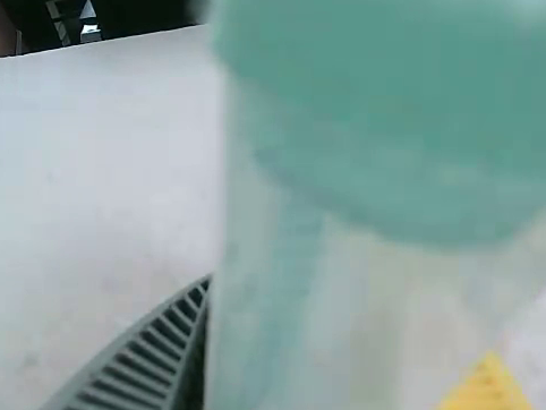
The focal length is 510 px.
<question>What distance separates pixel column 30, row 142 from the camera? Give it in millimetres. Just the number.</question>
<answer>361</answer>
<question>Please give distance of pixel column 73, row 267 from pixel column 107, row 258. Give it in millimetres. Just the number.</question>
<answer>19</answer>
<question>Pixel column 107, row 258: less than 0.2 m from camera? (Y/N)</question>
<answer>N.</answer>
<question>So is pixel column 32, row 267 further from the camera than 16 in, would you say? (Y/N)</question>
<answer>N.</answer>
